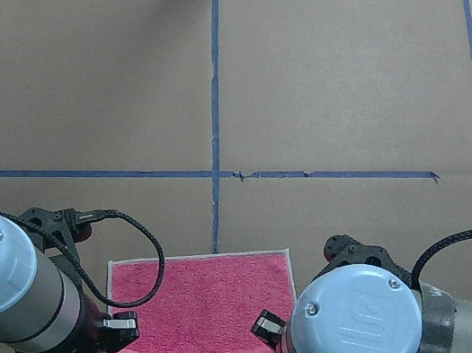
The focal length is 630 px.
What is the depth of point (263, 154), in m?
0.906
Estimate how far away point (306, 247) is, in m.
0.857
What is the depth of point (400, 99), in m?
0.942
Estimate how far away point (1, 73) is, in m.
0.949
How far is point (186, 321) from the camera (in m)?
0.816
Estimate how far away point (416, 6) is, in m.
1.004
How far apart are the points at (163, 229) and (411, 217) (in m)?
0.345
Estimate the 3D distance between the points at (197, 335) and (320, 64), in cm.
46.5
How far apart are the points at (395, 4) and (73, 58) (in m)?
0.519
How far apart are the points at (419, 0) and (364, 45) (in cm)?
13.1
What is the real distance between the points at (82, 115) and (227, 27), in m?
0.268
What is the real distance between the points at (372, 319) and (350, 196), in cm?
52.5
